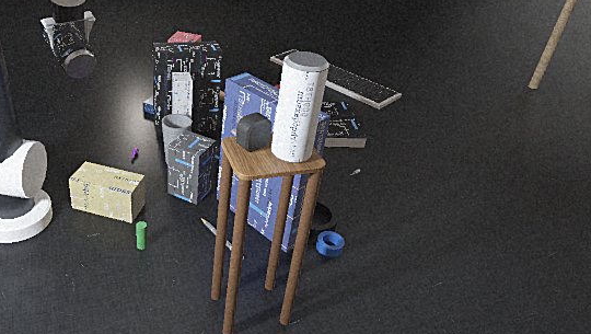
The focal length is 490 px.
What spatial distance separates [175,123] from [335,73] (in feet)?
2.281

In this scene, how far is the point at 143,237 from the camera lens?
88.0 centimetres

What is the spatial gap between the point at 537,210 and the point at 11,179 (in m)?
1.100

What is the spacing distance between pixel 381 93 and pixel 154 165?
30.32 inches

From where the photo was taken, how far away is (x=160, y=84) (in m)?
1.138

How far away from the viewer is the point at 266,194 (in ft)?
3.044

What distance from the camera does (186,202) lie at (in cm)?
102.3

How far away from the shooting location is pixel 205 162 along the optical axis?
38.95 inches

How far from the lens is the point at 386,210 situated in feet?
3.632

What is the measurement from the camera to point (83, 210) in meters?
0.949

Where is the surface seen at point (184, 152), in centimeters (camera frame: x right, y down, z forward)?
(-22.1, -2.8, 96.2)

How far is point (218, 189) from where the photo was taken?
1031 millimetres

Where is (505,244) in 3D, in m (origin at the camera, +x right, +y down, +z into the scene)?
(0.421, 0.157, 1.076)

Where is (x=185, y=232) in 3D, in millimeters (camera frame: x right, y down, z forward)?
(-215, 128, 949)

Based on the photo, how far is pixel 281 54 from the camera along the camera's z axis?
171.6cm

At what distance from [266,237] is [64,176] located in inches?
18.20
